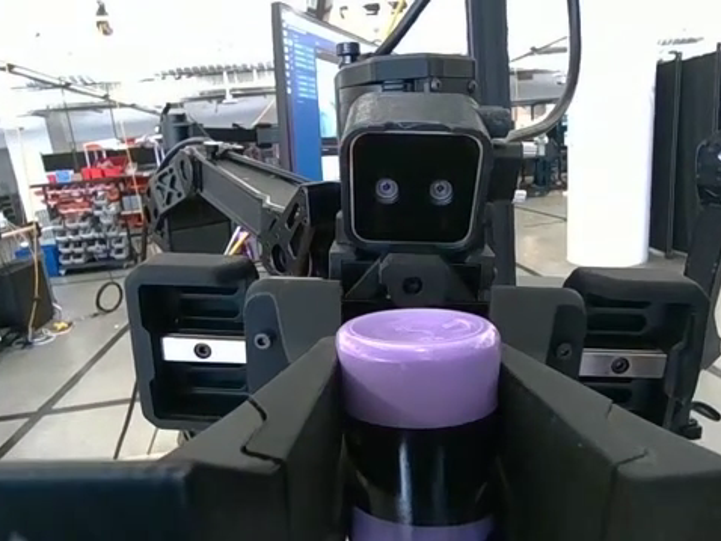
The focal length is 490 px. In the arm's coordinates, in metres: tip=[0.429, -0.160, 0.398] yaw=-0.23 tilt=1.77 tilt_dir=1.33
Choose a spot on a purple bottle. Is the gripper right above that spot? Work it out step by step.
Purple bottle: at (418, 354)
Where the gripper would land: (416, 360)
Offset right in the image ≈ -0.002 m
Offset up in the image ≈ -0.024 m
Image right, in the arm's axes = (cos(yaw), sin(yaw)) = (cos(-0.23), sin(-0.23)) = (0.974, -0.228)
Image up, in the arm's axes = (-sin(yaw), cos(yaw)) = (0.228, 0.974)
Move = offset right · image right + offset up · image up = -0.002 · (0.974, -0.228) + (-0.024) · (0.228, 0.974) = (-0.007, -0.023) m
Target = tip + move = (0.429, -0.160) + (-0.007, -0.023) = (0.422, -0.183) m
Length of the move = √((-0.007)² + (-0.023)²) = 0.024 m
Lined up (within 0.02 m)? 0.024 ≥ 0.02, so no
